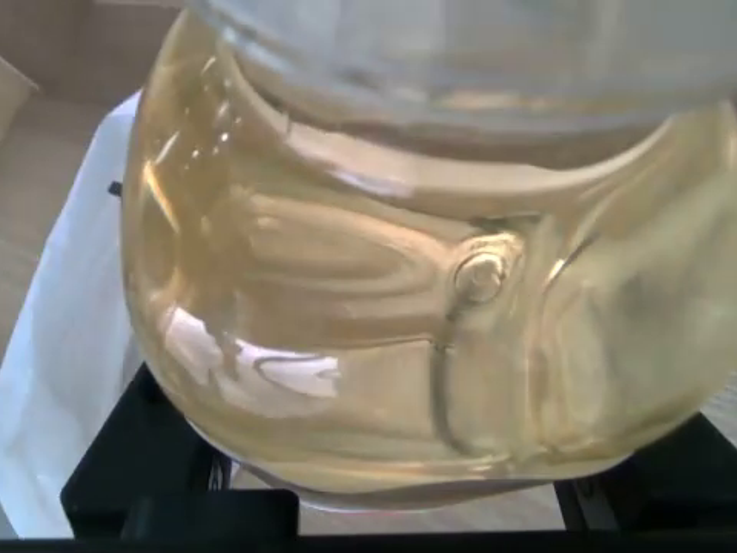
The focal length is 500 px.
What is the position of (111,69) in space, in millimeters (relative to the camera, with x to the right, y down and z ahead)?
(-326, -262, 611)

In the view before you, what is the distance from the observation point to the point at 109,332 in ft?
1.303

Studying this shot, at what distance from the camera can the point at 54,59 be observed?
60.9 centimetres

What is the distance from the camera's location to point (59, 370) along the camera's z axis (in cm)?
35.8

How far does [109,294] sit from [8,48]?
0.396 meters

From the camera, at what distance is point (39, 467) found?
33.7 cm

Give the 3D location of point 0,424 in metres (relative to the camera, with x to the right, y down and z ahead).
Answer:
(-0.253, 0.102, 0.325)

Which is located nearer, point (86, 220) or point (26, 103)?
point (86, 220)

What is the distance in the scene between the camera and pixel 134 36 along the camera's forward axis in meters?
0.624

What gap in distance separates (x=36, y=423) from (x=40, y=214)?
0.301m

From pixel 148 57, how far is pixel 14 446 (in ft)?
1.545

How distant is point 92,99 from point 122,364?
0.379 metres

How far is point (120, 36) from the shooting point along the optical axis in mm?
634

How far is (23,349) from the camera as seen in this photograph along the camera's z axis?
33.4 centimetres

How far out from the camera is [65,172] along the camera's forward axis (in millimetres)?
560

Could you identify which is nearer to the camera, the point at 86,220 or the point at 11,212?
the point at 86,220

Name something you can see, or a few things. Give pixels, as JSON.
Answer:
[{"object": "bottle", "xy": [456, 307]}]

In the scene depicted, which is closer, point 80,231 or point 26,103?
point 80,231
